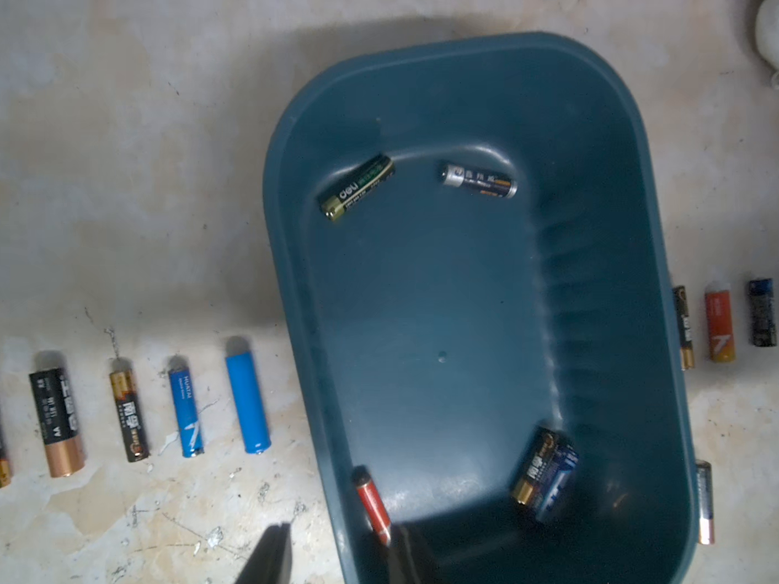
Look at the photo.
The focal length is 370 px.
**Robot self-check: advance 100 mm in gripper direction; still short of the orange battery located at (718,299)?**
yes

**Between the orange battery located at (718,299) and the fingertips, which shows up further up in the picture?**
The orange battery located at (718,299) is further up in the picture.

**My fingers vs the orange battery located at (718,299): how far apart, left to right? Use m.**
Something like 0.238 m to the right.

